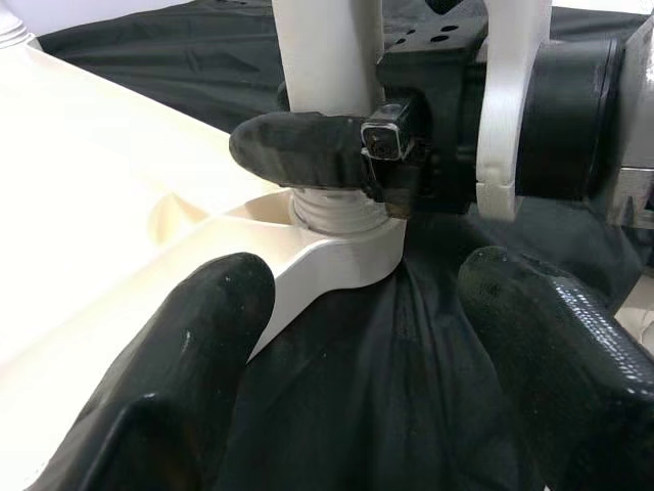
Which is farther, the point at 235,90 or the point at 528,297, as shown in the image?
the point at 235,90

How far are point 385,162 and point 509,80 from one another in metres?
0.038

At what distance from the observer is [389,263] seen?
200 mm

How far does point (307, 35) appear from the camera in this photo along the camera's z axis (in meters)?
0.138

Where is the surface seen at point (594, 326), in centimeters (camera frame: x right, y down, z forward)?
(3.9, 1.2, 6.2)

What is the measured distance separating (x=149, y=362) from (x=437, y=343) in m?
0.144

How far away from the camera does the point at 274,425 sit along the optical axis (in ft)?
0.534

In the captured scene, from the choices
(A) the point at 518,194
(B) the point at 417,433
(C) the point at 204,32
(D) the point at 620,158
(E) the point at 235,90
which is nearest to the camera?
(D) the point at 620,158

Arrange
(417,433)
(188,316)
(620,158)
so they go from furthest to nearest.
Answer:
(417,433)
(620,158)
(188,316)

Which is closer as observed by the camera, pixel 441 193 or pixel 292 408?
pixel 441 193

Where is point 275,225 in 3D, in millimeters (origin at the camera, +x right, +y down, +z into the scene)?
(-26, -9, 198)

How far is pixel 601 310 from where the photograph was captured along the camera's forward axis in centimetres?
6.5

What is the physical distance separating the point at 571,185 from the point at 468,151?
28 millimetres

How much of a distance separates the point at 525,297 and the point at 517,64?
0.061m

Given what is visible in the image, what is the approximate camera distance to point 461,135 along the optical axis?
0.377 ft

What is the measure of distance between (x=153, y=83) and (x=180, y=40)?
0.339 feet

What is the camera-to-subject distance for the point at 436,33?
12.3 cm

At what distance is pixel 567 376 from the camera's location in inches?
2.42

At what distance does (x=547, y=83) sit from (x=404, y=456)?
0.129 meters

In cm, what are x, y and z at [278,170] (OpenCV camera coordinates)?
(-1.9, -2.8, 15.2)

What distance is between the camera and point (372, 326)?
190 millimetres

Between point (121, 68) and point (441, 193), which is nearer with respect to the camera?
point (441, 193)

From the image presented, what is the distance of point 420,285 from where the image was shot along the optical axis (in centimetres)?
20.2
